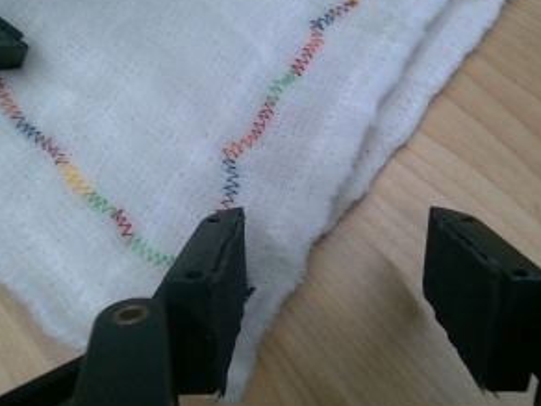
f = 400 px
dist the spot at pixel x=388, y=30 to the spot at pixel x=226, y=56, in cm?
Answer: 5.5
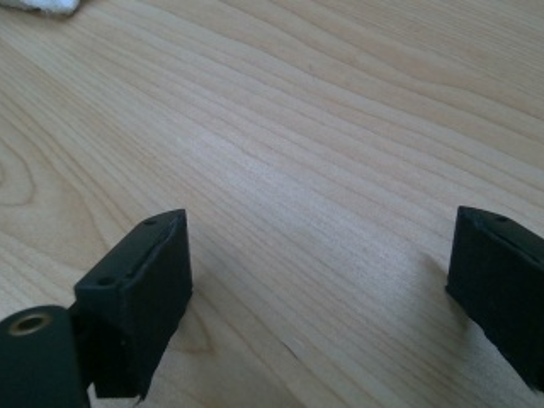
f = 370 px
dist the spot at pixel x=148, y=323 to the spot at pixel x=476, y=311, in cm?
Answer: 6.6
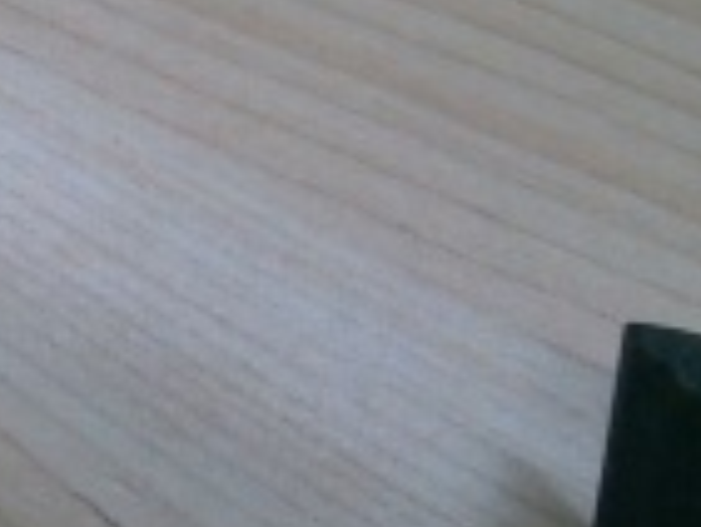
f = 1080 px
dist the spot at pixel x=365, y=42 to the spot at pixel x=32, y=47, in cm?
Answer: 4.1
